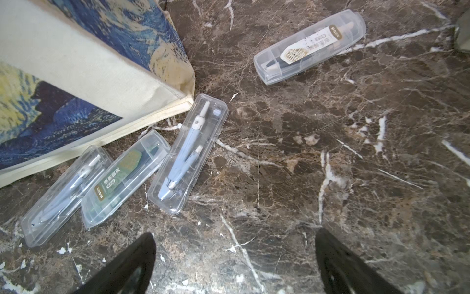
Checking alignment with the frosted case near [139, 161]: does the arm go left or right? left
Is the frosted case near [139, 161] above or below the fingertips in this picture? above
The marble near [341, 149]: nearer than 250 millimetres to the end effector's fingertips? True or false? true
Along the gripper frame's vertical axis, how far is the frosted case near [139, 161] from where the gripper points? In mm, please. down: 21 millimetres
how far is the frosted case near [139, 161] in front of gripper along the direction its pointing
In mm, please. 113 millimetres
